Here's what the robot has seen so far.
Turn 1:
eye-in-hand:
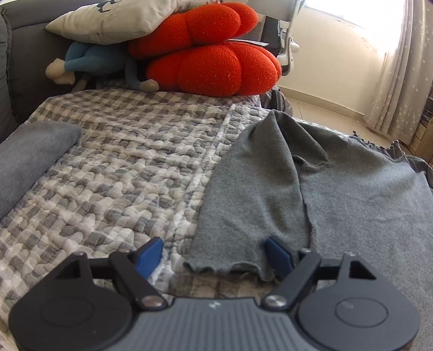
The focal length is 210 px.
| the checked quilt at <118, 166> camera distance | 23.6 cm |
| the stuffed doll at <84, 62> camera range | 37.9 cm |
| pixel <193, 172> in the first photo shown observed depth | 23.1 cm |
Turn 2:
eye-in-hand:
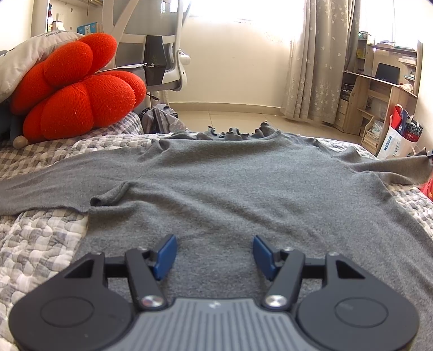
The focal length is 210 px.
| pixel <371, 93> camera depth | 176.9 cm |
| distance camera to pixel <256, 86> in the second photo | 212.6 cm |
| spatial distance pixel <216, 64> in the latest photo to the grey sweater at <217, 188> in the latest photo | 211.3 cm |
